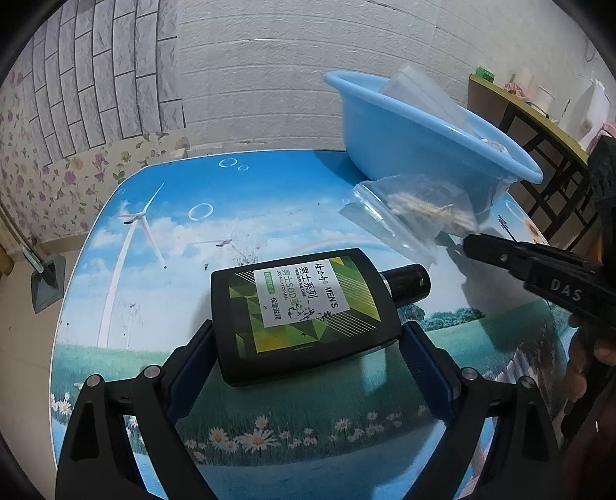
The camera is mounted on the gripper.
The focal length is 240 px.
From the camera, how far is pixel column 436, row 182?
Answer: approximately 6.1 in
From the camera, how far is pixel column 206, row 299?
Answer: approximately 5.1 in
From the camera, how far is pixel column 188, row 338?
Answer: approximately 4.5 in
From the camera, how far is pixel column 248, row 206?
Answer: approximately 7.3 in
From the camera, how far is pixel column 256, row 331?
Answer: approximately 3.9 in
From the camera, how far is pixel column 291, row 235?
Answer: approximately 6.7 in
